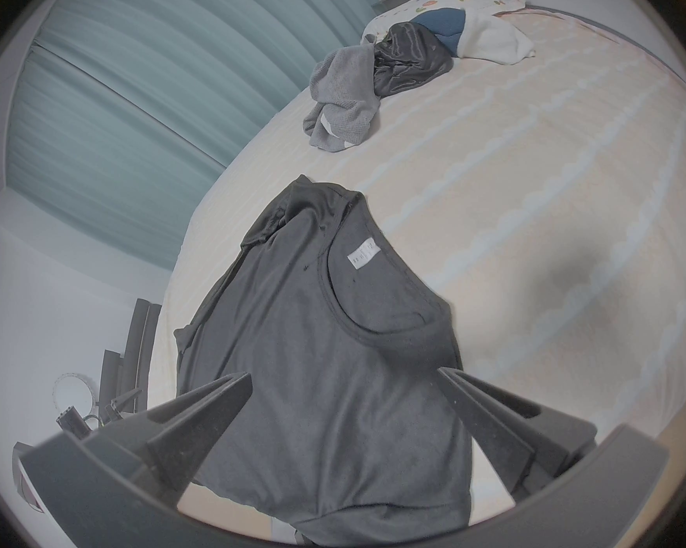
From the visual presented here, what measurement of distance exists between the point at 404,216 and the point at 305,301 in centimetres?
14.0

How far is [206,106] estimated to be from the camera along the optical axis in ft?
2.99

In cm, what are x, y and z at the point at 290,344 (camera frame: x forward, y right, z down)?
(21.5, -5.8, 7.8)

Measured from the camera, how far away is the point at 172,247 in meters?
1.76

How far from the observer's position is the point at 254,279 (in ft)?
0.98

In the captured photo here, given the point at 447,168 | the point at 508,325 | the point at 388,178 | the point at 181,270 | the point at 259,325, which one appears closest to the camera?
the point at 508,325

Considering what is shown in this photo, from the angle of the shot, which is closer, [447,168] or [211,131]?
[447,168]

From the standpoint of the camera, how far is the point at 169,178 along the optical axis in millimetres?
1194

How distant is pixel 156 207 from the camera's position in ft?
4.40

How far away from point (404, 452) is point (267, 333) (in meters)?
0.20

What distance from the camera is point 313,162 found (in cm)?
34.5

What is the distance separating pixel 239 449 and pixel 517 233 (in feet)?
1.28

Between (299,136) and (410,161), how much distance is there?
1.279ft

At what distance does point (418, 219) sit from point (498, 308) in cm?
10.5

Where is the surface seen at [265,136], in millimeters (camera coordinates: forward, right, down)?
(742, -335, -598)

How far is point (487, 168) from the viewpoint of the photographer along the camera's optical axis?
154 millimetres

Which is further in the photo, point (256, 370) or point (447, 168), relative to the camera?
point (256, 370)

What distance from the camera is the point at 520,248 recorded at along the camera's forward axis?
0.395ft

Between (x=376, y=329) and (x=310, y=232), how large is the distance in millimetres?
150

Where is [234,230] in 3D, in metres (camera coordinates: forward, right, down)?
(0.455, -0.268, -0.107)

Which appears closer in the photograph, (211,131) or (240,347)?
(240,347)

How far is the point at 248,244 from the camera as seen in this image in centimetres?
31.8

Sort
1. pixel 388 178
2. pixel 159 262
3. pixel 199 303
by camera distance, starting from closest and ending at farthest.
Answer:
pixel 388 178
pixel 199 303
pixel 159 262
